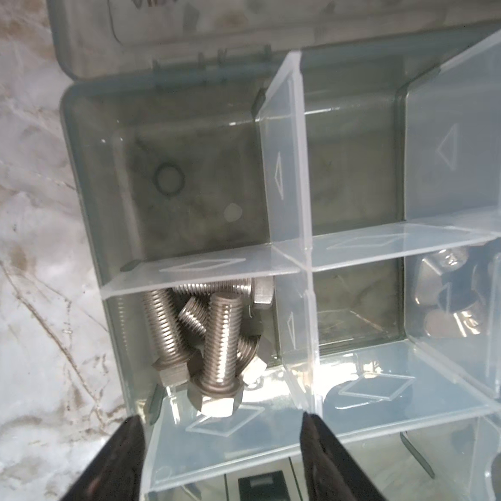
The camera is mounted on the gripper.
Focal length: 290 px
Input: Which direction, left or right from the camera's perspective, does the grey lid at (111, 36) travel if someone pushes it directly toward the thin screw at (219, 382)?
Output: Right
Input: If a sideways scanning beam hits the grey lid at (111, 36) after the thin screw at (219, 382), is it travelling toward the right or left?
Output: Left
